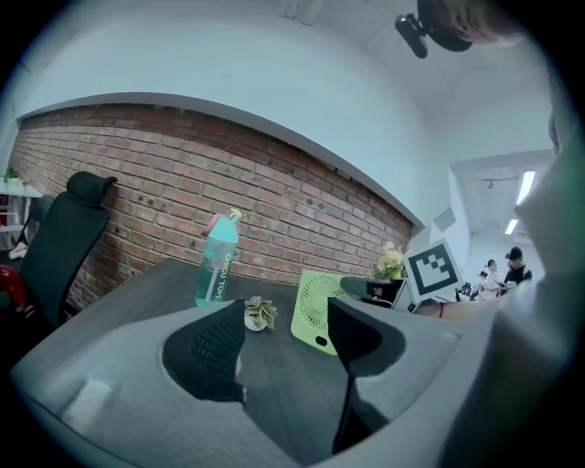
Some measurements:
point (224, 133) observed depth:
0.53 m
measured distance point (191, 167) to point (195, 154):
0.07 m
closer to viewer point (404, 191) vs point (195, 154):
point (195, 154)
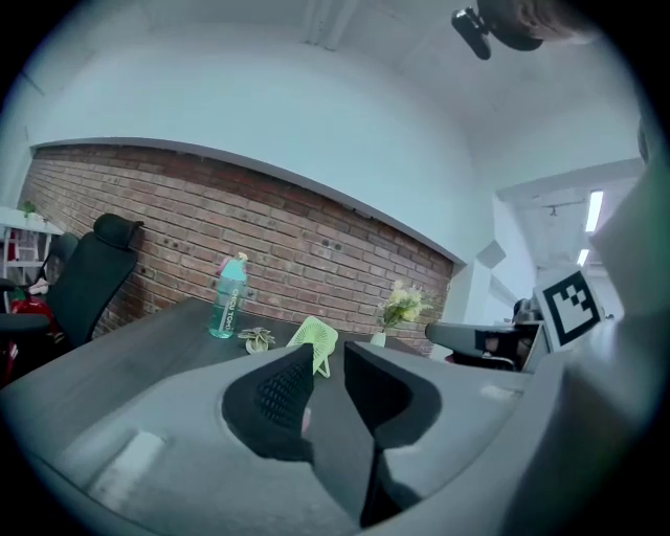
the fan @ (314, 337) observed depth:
0.41 m
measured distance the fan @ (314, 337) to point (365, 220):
0.72 m
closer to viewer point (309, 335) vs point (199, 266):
point (309, 335)
